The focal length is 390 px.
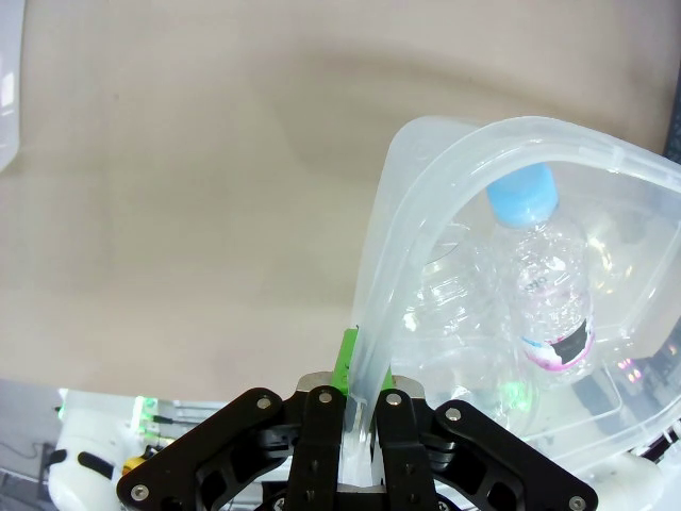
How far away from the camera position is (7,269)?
0.287 meters

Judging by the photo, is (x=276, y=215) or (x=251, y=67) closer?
(x=251, y=67)

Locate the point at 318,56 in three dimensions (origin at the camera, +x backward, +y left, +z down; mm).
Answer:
(-250, 16, -146)

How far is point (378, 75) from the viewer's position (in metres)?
0.263

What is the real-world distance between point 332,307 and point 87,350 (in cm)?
27.6

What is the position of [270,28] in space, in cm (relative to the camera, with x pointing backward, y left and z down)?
(-23.4, 4.9, -16.3)

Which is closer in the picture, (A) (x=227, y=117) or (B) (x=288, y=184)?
(A) (x=227, y=117)

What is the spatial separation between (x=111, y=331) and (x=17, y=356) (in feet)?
0.541

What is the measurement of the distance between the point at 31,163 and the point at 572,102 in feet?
1.589

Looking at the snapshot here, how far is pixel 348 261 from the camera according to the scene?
1.129 ft

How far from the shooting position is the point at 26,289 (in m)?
0.302

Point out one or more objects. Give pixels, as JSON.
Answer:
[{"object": "see-through plastic bottle", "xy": [537, 289]}]

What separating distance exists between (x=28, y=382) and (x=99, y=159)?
339mm

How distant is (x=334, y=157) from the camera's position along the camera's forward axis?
0.293 meters

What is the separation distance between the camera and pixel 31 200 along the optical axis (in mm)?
261

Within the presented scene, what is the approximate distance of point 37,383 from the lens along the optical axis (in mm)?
369

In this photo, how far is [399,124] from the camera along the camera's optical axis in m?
0.286

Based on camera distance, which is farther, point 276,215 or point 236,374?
point 236,374
